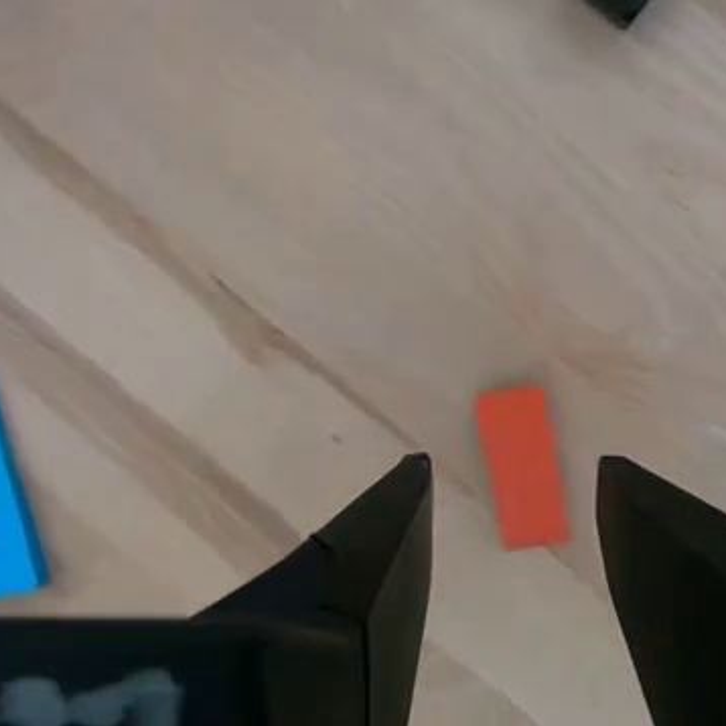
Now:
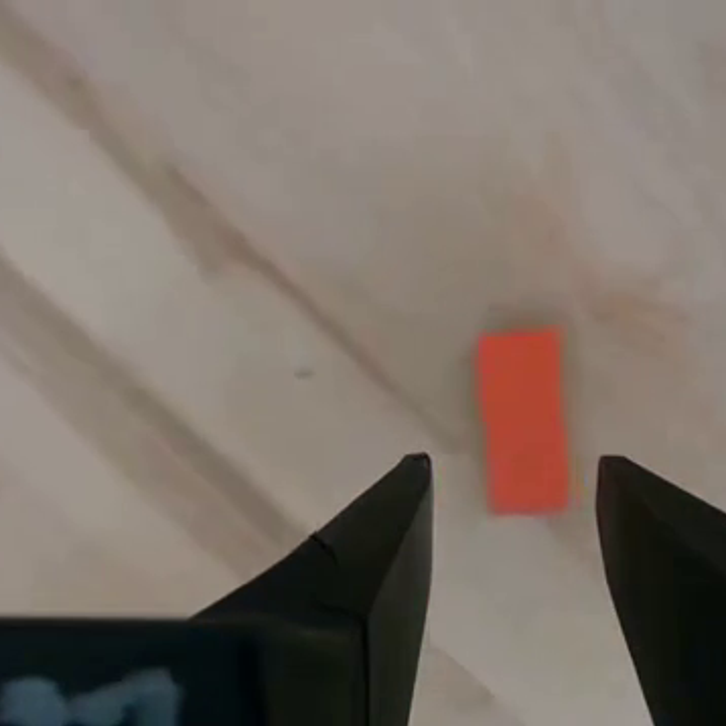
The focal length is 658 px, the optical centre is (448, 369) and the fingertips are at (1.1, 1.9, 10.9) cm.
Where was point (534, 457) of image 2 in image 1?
[533, 496]
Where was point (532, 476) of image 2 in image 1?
[536, 512]
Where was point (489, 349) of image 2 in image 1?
[487, 404]
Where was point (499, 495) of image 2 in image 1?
[510, 531]
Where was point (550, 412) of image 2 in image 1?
[543, 457]
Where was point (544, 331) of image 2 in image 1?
[532, 386]
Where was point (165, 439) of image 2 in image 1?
[227, 500]
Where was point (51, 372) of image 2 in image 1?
[133, 451]
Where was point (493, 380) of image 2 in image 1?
[493, 432]
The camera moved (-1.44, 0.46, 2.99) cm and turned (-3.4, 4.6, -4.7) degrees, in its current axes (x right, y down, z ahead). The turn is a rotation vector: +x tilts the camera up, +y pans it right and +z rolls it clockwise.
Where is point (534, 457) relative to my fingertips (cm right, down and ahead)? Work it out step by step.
Match in image 1: (533, 496)
Lens distortion: small
Without the rotation = (533, 496) rotated by (3.4, -4.6, 4.7) degrees = (470, 460)
Disparity in x = 470 − 534 = -64 px
Pixels from centre = 470 − 448 = 22 px
Depth = (focal length × move right − pixels from centre × move ahead) ÷ disparity = (658 × (-1.44) − 22 × 2.99) ÷ (-64) = (-947.52 − 65.78) ÷ (-64) = -1013.3 ÷ (-64) = 15.8 cm
Right of the camera = (x − centre x) × depth ÷ focal length = (534 − 448) × 15.8 ÷ 658 = 2.1 cm
Down from the camera = (y − centre y) × depth ÷ focal length = (457 − 369) × 15.8 ÷ 658 = 2.1 cm
Offset = (right, down, depth) − fingertips = (2.1, 2.1, 15.8) − (1.1, 1.9, 10.9) = (1.0, 0.2, 4.9) cm
Between the fingers? no
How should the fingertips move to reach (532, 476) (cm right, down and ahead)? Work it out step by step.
Match in image 1: (536, 512)
Lens distortion: small
Without the rotation = (536, 512) rotated by (3.4, -4.6, 4.7) degrees = (472, 475)
Disparity in x = 472 − 532 = -60 px
Pixels from centre = 472 − 448 = 24 px
Depth = (focal length × move right − pixels from centre × move ahead) ÷ disparity = (658 × (-1.44) − 24 × 2.99) ÷ (-60) = (-947.52 − 71.76) ÷ (-60) = -1019.28 ÷ (-60) = 17.0 cm
Right of the camera = (x − centre x) × depth ÷ focal length = (532 − 448) × 17.0 ÷ 658 = 2.2 cm
Down from the camera = (y − centre y) × depth ÷ focal length = (476 − 369) × 17.0 ÷ 658 = 2.8 cm
Offset = (right, down, depth) − fingertips = (2.2, 2.8, 17.0) − (1.1, 1.9, 10.9) = (1.1, 0.9, 6.1) cm
Between the fingers? no
